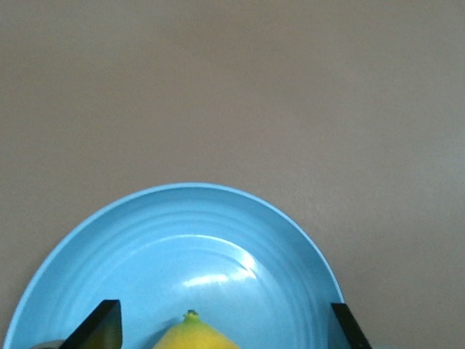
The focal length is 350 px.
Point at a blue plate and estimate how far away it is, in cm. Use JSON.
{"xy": [207, 248], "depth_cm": 23.2}
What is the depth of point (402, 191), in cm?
31.5
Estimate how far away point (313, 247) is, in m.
0.23
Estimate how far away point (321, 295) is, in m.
0.23
